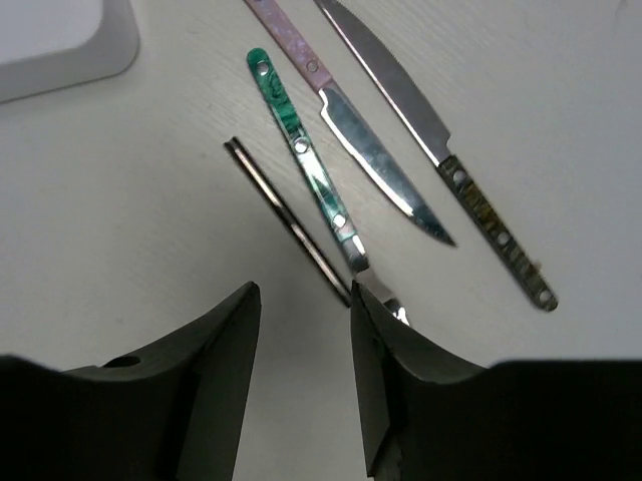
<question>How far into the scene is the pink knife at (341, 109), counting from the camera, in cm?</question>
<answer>22.1 centimeters</answer>
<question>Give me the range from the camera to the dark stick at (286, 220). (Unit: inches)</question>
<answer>8.9 inches</answer>
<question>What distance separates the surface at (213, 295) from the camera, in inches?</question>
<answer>9.1 inches</answer>
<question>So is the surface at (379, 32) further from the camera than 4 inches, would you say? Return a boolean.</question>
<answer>True</answer>
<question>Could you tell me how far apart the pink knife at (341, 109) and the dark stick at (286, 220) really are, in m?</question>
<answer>0.070 meters</answer>
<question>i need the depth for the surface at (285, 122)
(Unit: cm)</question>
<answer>21.6 centimeters</answer>
